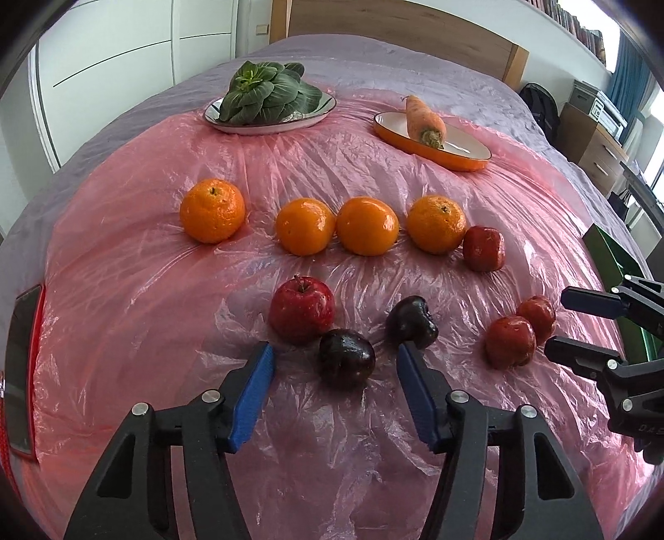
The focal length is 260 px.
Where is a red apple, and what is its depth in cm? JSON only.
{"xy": [302, 310], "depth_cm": 11.6}
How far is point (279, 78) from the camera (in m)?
0.235
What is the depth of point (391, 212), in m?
0.159
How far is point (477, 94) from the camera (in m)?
0.734
